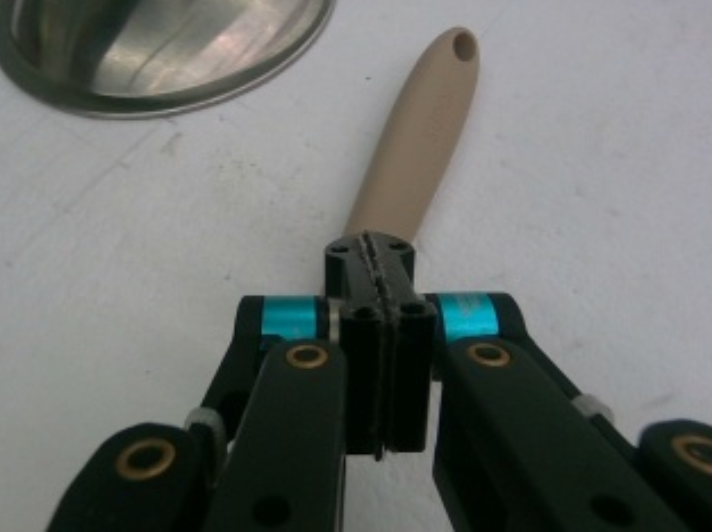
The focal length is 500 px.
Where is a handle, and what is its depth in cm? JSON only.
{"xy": [428, 112], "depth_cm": 15.7}
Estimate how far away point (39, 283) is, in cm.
14.8
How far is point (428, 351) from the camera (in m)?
0.074
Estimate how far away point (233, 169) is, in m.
0.166
